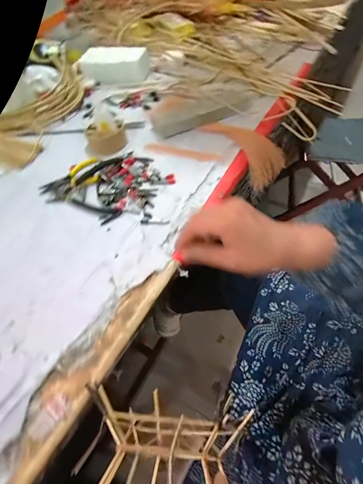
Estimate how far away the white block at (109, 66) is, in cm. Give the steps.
Edges: (77, 63), (150, 63)
Physical span ≈ 20.7 cm
Span in the image = 150 - 77 = 73 px
Focal length ≈ 280 px
Depth = focal length · physical span / span in the image = 280 · 20.7 / 73 = 79.4 cm
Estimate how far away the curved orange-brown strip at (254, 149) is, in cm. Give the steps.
Edges: (212, 123), (268, 185)
Physical span ≈ 17.3 cm
Span in the image = √((268 - 212)² + (185 - 123)²) = 84 px
Depth = focal length · physical span / span in the image = 280 · 17.3 / 84 = 57.7 cm
